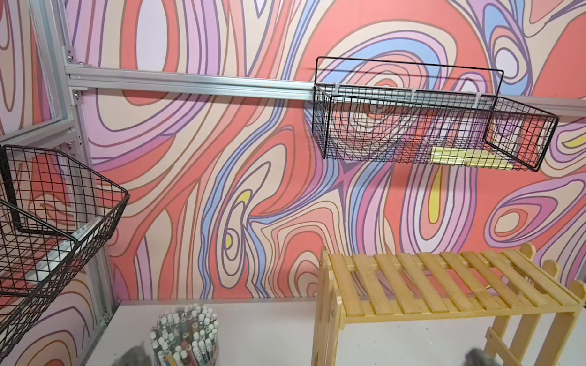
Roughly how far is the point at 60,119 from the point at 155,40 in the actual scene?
207mm
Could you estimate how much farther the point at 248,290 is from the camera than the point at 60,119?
200mm
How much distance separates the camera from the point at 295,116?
634mm
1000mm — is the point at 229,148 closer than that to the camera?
Yes
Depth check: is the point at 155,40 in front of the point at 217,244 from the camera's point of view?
Yes
